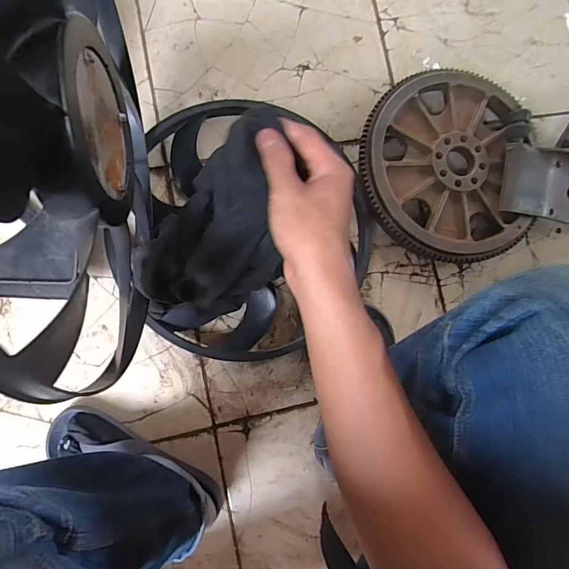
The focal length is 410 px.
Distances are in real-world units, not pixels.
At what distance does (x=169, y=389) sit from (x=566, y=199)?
2.294ft

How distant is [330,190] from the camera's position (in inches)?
11.37

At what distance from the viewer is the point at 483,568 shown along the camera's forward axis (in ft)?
0.799

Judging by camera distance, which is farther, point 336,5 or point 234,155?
point 336,5

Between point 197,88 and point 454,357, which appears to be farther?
point 197,88

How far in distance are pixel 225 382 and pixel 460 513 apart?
0.414 m

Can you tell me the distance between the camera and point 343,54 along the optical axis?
0.698m

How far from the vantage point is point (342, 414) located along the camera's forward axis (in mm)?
276

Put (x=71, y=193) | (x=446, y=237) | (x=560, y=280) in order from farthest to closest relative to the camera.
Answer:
1. (x=446, y=237)
2. (x=71, y=193)
3. (x=560, y=280)

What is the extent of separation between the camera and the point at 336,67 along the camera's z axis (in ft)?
2.277

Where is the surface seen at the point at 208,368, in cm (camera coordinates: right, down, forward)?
(-11.4, 12.5, 61.6)

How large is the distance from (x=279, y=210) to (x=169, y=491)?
34.9 cm

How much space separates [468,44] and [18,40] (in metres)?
0.716

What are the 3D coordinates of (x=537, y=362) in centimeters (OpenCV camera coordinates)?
(14.3, 4.4, 23.3)

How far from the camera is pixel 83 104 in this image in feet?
1.045

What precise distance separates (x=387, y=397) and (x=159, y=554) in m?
0.307

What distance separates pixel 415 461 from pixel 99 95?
1.267 ft

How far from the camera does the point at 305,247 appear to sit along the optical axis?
0.277 m

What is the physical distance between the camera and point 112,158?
1.258 ft

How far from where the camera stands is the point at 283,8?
2.248ft

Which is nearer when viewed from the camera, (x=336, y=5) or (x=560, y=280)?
(x=560, y=280)

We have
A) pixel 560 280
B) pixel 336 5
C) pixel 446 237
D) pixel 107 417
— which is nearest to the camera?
pixel 560 280

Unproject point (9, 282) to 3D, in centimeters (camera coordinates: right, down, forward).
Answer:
(-36.1, -0.2, 54.0)
